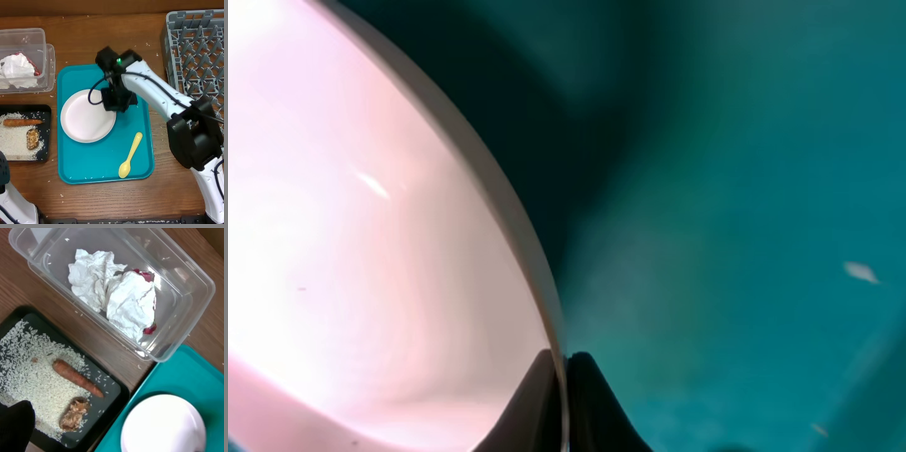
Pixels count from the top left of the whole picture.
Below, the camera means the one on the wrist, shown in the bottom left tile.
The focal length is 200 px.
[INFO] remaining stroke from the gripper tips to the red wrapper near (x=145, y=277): 34.4 centimetres
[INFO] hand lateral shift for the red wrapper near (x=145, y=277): 2.7 centimetres right
